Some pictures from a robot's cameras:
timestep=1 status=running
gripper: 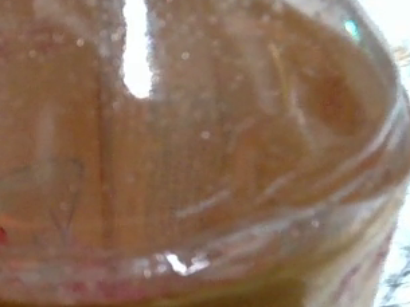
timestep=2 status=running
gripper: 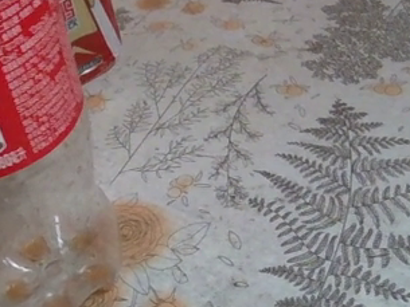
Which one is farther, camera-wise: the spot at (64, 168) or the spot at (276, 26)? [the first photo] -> The spot at (276, 26)
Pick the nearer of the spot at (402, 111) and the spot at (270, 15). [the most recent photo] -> The spot at (402, 111)
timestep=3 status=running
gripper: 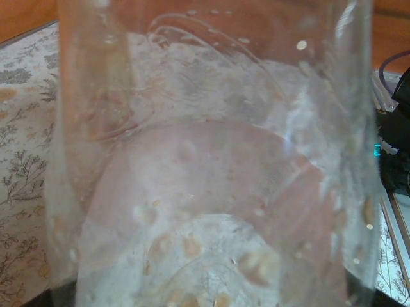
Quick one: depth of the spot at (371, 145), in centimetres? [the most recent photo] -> 38.2 cm
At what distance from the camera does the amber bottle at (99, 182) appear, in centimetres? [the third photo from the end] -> 20.4 cm
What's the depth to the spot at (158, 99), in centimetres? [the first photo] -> 22.5 cm
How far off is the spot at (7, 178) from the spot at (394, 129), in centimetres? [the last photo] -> 51.0 cm
